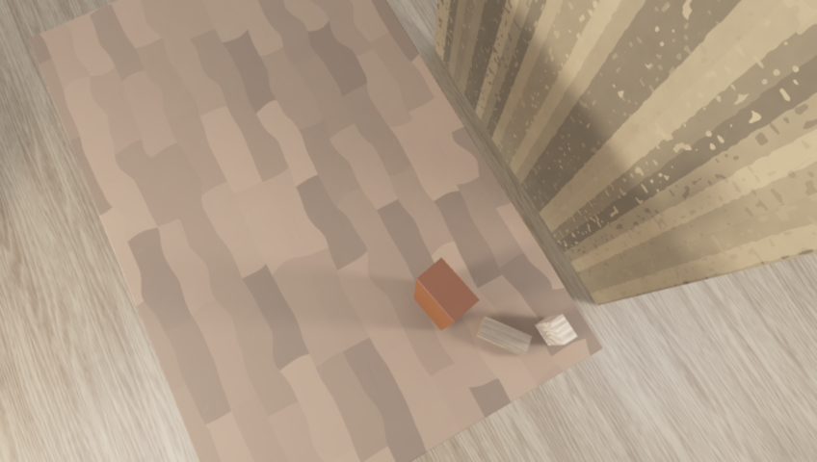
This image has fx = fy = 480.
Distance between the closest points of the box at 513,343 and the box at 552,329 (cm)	2.0 cm
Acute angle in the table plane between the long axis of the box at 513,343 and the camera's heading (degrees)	67 deg
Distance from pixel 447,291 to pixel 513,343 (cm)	24.7 cm
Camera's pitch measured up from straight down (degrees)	14 deg
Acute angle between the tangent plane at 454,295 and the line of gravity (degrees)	90 deg
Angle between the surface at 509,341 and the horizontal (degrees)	0 deg
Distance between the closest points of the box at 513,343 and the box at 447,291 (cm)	3.8 cm
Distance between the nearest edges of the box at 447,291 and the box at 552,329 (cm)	12.7 cm
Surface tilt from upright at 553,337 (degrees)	1 deg
